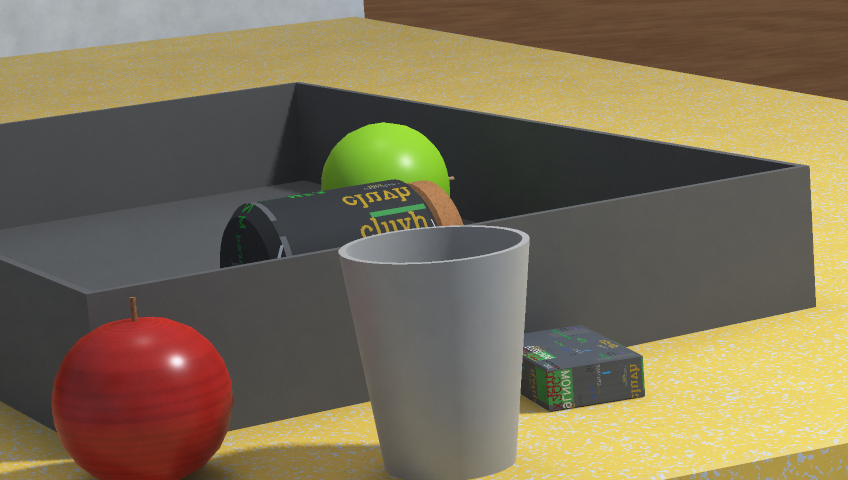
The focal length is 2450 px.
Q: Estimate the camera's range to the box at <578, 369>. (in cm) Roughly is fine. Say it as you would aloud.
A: One hundred eleven centimetres
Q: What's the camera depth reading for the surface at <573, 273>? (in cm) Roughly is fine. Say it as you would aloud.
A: One hundred twenty centimetres
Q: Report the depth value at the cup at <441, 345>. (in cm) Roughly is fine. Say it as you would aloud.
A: One hundred centimetres
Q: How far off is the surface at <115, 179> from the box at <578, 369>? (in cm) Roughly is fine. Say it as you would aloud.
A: Sixty-eight centimetres
